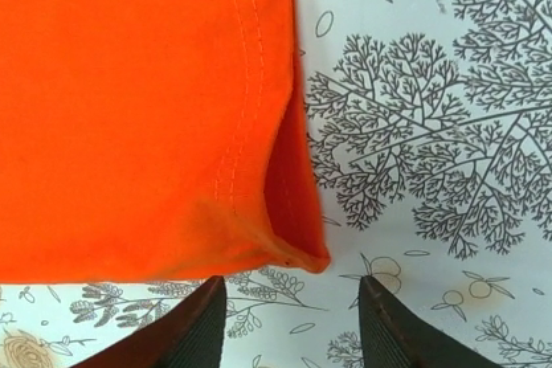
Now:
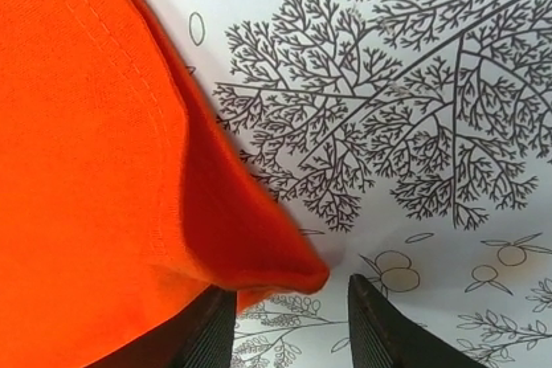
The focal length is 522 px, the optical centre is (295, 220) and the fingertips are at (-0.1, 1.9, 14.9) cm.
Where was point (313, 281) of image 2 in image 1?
[313, 262]
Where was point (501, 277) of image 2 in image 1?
[464, 304]
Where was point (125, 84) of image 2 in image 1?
[238, 40]
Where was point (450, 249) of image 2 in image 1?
[436, 270]
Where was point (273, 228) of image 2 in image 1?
[308, 208]
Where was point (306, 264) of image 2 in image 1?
[317, 247]
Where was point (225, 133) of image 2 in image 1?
[303, 114]
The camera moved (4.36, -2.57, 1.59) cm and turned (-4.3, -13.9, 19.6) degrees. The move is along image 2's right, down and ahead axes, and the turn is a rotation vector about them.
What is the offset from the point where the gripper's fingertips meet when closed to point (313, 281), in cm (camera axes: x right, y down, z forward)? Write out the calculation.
Same point in image 1: (313, 262)
Lens distortion: small
Without the rotation = (313, 262) rotated by (4.3, 13.9, -19.6) degrees = (448, 193)
Parallax in x = 448 - 313 = 135 px
Pixels from centre = 448 - 295 = 153 px
Depth = (focal length * move right - pixels from centre * move ahead) / parallax = (522 * 4.36 - 153 * 1.59) / 135 = (2275.92 - 243.27) / 135 = 2032.65 / 135 = 15.1 cm
Right of the camera = (x - centre x) * depth / focal length = (313 - 295) * 15.1 / 522 = 0.5 cm
Down from the camera = (y - centre y) * depth / focal length = (281 - 220) * 15.1 / 522 = 1.8 cm
Offset = (right, down, depth) - fingertips = (0.5, 1.8, 15.1) - (-0.1, 1.9, 14.9) = (0.6, -0.1, 0.2) cm
Would the fingertips close on that exact spot? yes
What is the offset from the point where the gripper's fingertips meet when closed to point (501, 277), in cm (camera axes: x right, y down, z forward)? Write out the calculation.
Same point in image 1: (464, 304)
Lens distortion: small
Without the rotation = (464, 304) rotated by (4.3, 13.9, -19.6) degrees = (630, 181)
Parallax in x = 630 - 501 = 129 px
Pixels from centre = 630 - 295 = 335 px
Depth = (focal length * move right - pixels from centre * move ahead) / parallax = (522 * 4.36 - 335 * 1.59) / 129 = (2275.92 - 532.65) / 129 = 1743.27 / 129 = 13.5 cm
Right of the camera = (x - centre x) * depth / focal length = (501 - 295) * 13.5 / 522 = 5.3 cm
Down from the camera = (y - centre y) * depth / focal length = (277 - 220) * 13.5 / 522 = 1.5 cm
Offset = (right, down, depth) - fingertips = (5.3, 1.5, 13.5) - (-0.1, 1.9, 14.9) = (5.4, -0.4, -1.4) cm
Would the fingertips close on that exact spot? no
